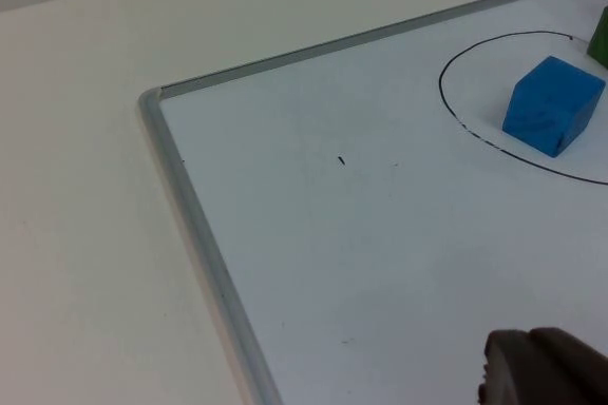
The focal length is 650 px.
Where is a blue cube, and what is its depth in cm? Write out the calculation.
Pixel: (552, 103)
Opposite edges: (532, 144), (571, 66)
Apparent size = √((571 − 532)² + (144 − 66)²) = 87 px
Actual size ≈ 6.7 cm
Distance = focal length × actual size / apparent size = 650 × 6.7 / 87 = 50.1 cm
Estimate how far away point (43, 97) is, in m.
0.59
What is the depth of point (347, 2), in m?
0.69
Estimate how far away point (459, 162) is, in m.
0.52
